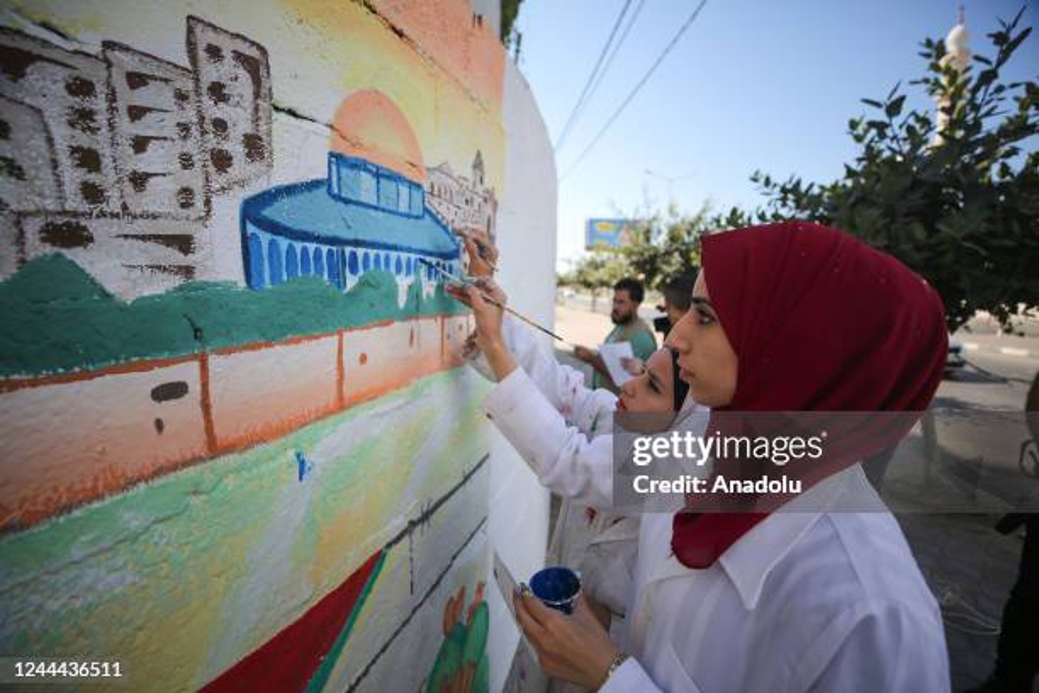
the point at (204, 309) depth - 29.2 centimeters
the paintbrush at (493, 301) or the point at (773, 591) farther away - The paintbrush at (493, 301)
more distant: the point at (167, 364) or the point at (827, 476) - The point at (827, 476)
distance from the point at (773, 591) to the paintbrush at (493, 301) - 33.6 centimeters
